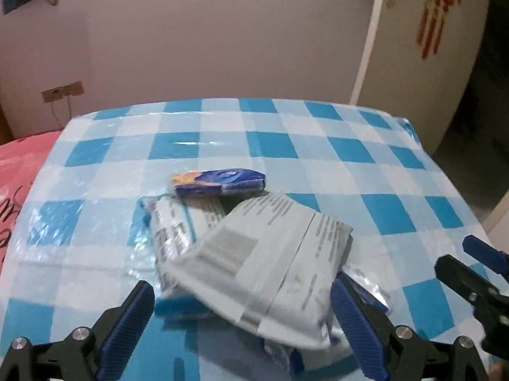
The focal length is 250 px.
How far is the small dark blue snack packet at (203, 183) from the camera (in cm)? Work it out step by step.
True size ≈ 7.4 cm
Edge pixels: (170, 185), (265, 180)
Size in pixels = √((265 - 170)² + (185 - 180)²) = 95 px
Depth = focal length × true size / size in pixels = 250 × 7.4 / 95 = 19.5 cm
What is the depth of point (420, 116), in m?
1.111
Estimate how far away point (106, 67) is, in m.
1.050
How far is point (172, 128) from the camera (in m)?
0.292
